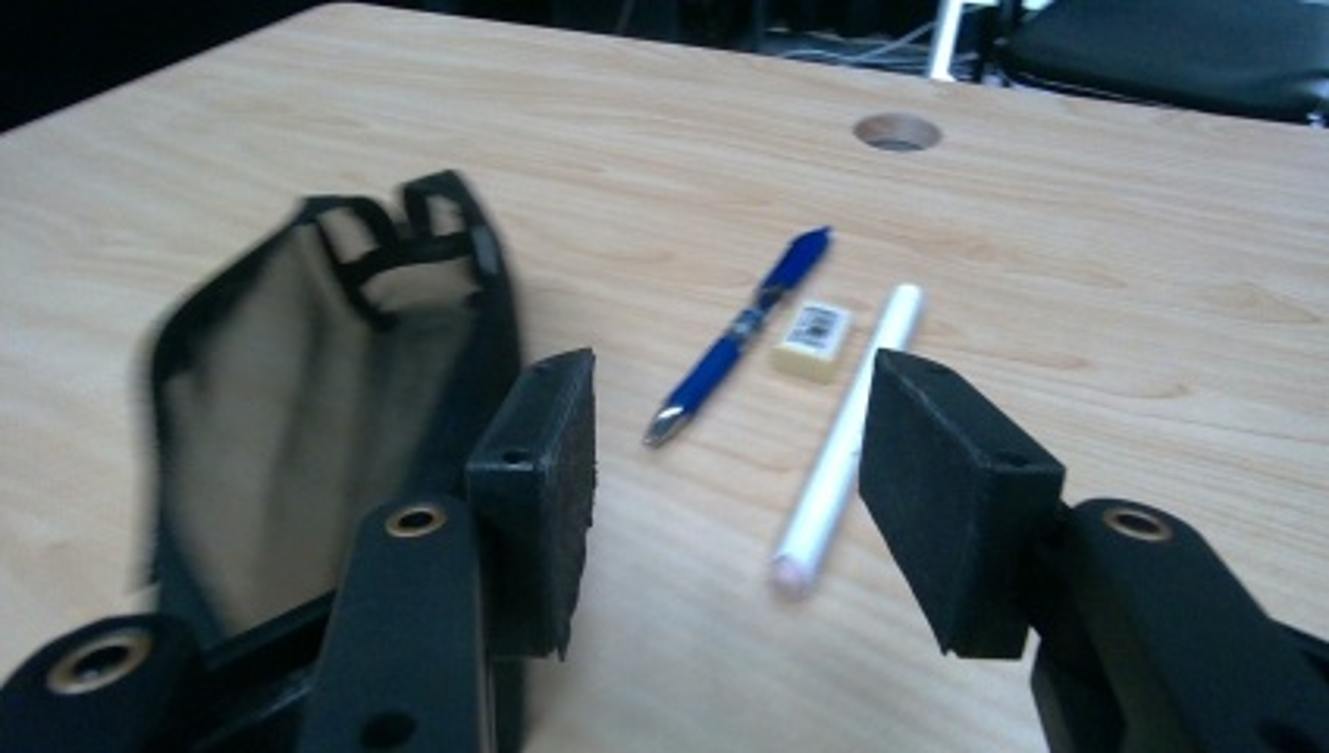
(1) If this image loads line by line from the top down, which of the small eraser at (x=803, y=356) or the white pen at (x=794, y=563) appears on screen first?
Solution: The small eraser.
(2) A shout from the camera bounces off each object. Which of the white pen at (x=794, y=563) or the blue pen at (x=803, y=252) sends its echo back quicker?
Solution: The white pen.
(3) Towing the white pen at (x=794, y=563) and the blue pen at (x=803, y=252) away from the lens together, is the white pen at (x=794, y=563) the trailing one?
Solution: Yes.
(4) If the photo is cropped starting at the lower edge, would the blue pen at (x=803, y=252) be removed before the white pen at (x=794, y=563)?
Solution: No.
